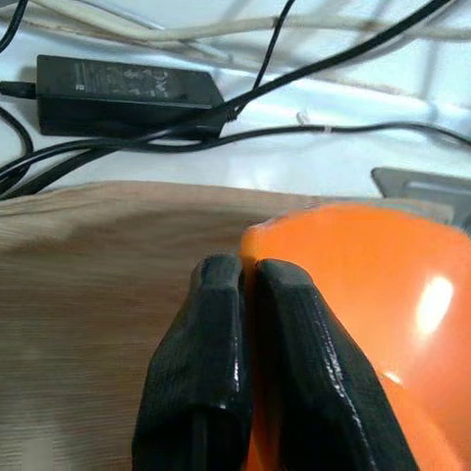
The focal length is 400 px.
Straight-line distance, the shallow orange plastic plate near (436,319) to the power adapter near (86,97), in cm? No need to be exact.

It comes to 24 cm.

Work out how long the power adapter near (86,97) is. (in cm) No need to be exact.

12 cm.

